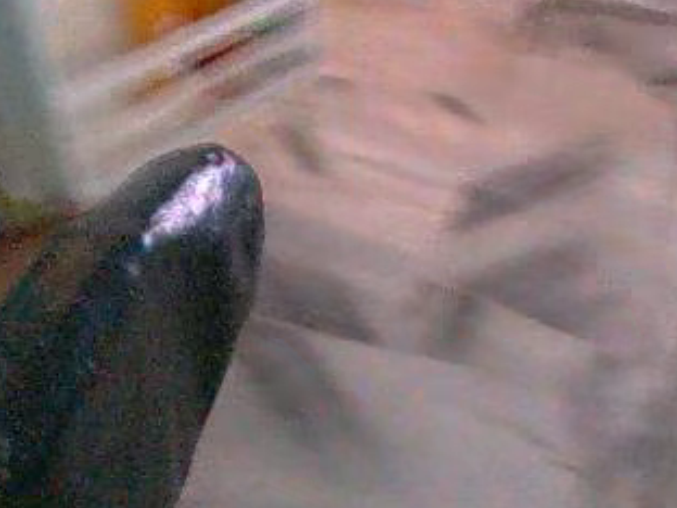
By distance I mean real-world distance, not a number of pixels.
**Question:** Checking: how far is the point at (315, 461) from the point at (220, 29)?
**Answer:** Somewhere around 0.493 metres.

**Question:** Let me check the distance from the point at (413, 426) to the point at (155, 257).
**Answer:** That's roughly 0.948 metres.

**Question:** What's the depth to the point at (413, 426)?
**Answer:** Its depth is about 1.003 metres.

